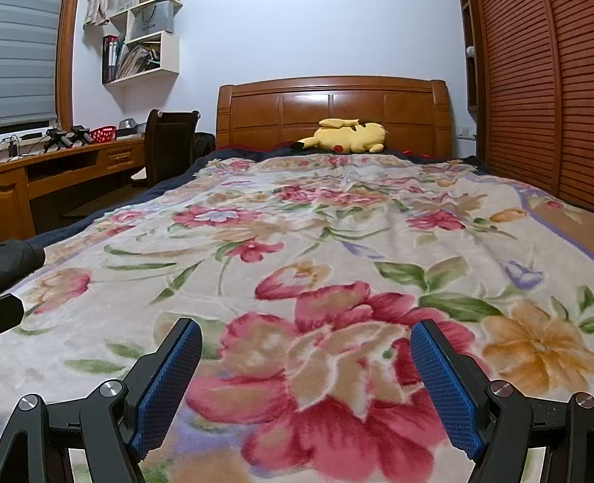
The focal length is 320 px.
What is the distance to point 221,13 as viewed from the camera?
1.74m

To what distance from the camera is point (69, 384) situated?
8.80 inches

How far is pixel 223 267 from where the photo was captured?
49.1cm

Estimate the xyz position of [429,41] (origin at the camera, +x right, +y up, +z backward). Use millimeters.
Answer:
(813, 1237, -1607)

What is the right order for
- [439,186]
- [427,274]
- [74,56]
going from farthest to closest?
[74,56] → [439,186] → [427,274]

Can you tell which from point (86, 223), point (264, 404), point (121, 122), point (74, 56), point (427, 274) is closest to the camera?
point (264, 404)

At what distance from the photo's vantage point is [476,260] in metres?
0.43

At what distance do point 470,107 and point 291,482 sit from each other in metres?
2.08

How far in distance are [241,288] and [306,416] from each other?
0.23m

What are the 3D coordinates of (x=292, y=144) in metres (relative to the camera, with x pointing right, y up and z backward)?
(-0.023, 0.498, -1.612)

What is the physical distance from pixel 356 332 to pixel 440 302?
0.11 metres

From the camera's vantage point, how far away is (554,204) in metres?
0.54

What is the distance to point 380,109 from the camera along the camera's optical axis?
1.73 meters

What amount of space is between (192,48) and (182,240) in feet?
6.15

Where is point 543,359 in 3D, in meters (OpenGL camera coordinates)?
(0.233, -0.115, -0.226)

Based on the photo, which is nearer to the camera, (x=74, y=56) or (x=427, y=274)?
(x=427, y=274)

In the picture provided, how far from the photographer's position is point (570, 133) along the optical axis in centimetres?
68.0

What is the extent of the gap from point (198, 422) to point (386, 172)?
1.23 meters

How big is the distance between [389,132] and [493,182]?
3.459 ft

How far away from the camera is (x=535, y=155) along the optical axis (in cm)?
92.0

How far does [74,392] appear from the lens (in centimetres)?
21.5

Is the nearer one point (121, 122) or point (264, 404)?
point (264, 404)

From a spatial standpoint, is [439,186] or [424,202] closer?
[424,202]
